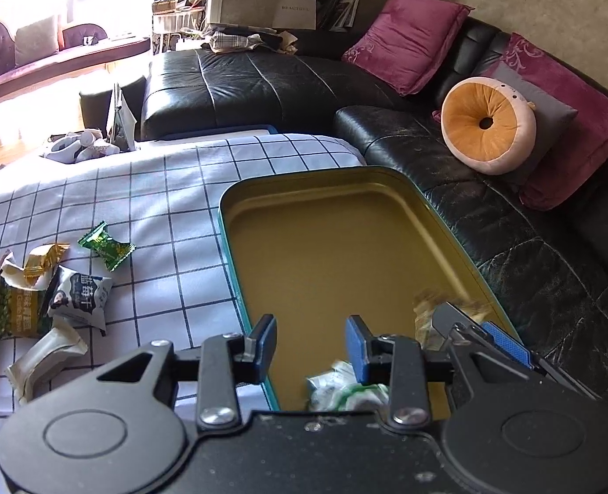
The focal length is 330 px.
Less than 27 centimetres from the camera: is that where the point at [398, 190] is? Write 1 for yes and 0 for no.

0

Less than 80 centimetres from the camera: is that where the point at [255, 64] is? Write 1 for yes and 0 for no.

0

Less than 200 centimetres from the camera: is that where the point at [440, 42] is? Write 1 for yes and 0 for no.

1

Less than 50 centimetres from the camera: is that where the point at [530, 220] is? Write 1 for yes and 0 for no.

0

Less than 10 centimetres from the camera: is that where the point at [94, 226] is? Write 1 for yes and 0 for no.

0

